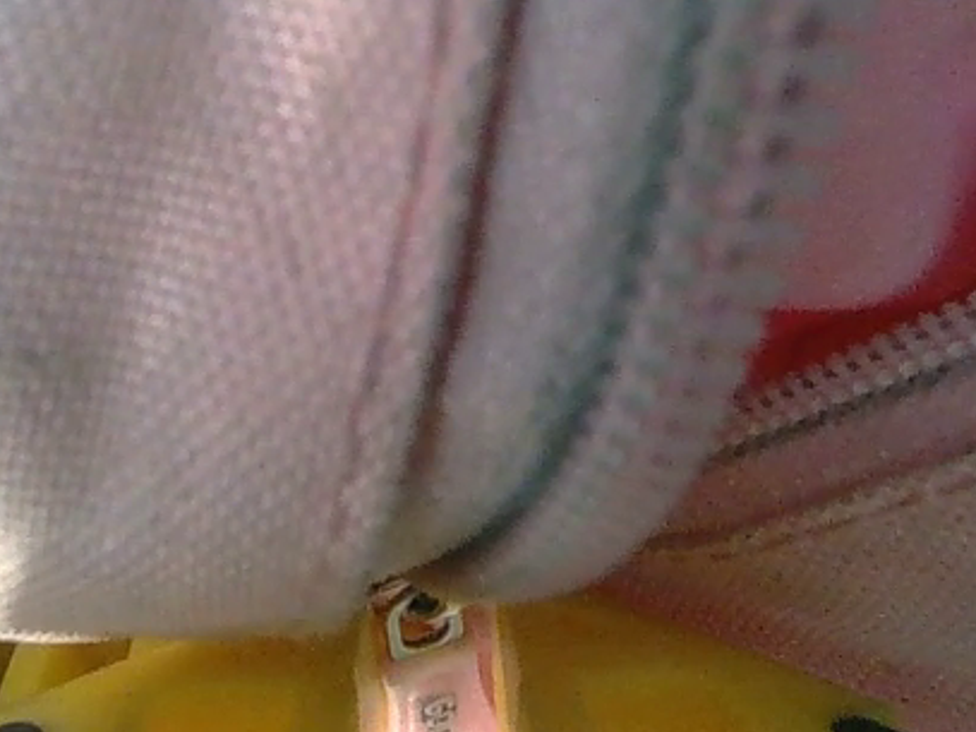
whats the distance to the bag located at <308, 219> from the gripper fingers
2.3 in.
